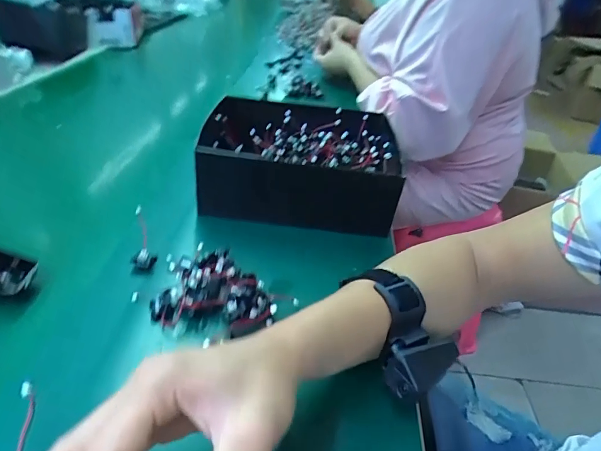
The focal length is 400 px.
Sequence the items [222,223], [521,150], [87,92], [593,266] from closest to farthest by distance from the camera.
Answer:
[593,266]
[222,223]
[521,150]
[87,92]

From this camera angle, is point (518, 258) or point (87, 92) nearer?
point (518, 258)

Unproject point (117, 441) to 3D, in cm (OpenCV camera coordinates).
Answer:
(-7.9, 9.4, 17.5)

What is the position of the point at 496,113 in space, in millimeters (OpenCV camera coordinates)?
(397, -227, 818)

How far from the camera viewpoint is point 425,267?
0.362 metres

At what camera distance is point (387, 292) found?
0.302m

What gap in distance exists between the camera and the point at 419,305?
11.98 inches

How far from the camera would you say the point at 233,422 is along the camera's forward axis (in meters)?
0.194

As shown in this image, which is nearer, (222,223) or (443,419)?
(443,419)

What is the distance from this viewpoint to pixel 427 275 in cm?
36.4

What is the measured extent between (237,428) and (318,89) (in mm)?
780

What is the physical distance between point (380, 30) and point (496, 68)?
23.4cm

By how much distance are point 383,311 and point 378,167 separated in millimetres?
254

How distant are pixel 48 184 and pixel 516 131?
1.219 metres

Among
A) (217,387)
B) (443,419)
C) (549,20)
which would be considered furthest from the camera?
(549,20)

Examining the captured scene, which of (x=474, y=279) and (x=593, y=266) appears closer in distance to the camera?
(x=593, y=266)

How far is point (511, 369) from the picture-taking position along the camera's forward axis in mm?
1168

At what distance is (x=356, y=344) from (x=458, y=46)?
0.569 metres

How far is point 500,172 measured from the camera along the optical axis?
0.889m

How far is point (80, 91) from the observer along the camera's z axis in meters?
1.164

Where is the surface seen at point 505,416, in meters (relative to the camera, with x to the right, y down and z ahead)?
(0.221, 0.206, 0.434)

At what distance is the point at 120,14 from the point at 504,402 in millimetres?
1612

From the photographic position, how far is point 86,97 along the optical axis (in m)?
1.196
